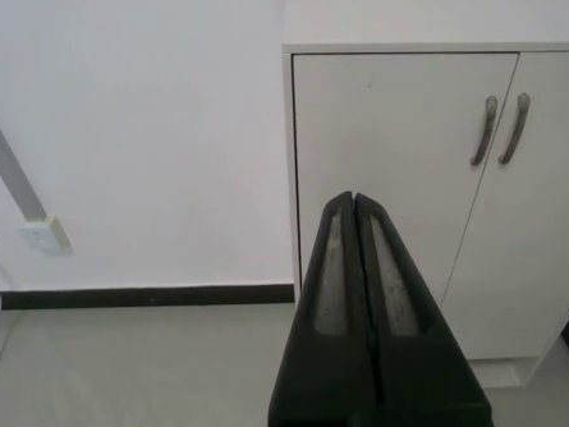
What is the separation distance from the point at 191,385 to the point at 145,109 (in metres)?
0.512

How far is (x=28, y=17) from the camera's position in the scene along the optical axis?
0.589 meters

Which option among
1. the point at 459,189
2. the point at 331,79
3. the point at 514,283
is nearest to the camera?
the point at 331,79

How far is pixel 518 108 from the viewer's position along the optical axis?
0.396 metres

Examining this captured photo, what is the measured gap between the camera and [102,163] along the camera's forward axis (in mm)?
728

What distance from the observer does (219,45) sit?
601 mm

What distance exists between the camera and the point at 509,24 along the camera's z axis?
0.390 metres

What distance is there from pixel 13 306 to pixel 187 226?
47.3 centimetres

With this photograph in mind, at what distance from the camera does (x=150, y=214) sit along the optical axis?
2.619ft

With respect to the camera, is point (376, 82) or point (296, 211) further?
point (296, 211)

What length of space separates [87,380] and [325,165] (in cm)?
70.0

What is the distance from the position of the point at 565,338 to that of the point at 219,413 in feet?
2.295

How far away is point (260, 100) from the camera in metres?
0.649

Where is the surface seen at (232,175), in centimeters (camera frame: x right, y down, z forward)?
(-8.8, -6.5, 73.8)

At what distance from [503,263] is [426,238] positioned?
127mm

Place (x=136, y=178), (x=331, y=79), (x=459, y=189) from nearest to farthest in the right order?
(x=331, y=79), (x=459, y=189), (x=136, y=178)

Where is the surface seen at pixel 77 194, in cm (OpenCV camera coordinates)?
(-36.1, -3.2, 77.3)

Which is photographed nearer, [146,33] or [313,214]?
[313,214]

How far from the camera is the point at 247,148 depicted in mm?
703

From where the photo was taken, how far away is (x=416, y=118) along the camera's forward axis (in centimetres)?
40.1

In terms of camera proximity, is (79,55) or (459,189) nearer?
(459,189)

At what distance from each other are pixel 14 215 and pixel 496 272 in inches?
32.36

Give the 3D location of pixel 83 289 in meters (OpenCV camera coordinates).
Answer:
(-0.424, 0.162, 0.931)
